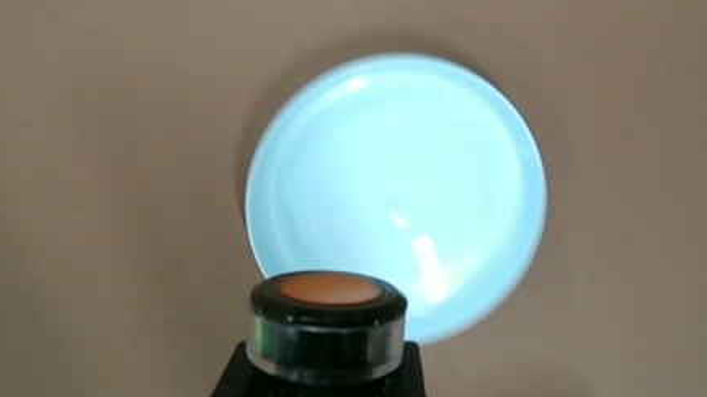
Q: What's the actual width across the orange switch?
A. 52 millimeters B. 34 millimeters
A: B. 34 millimeters
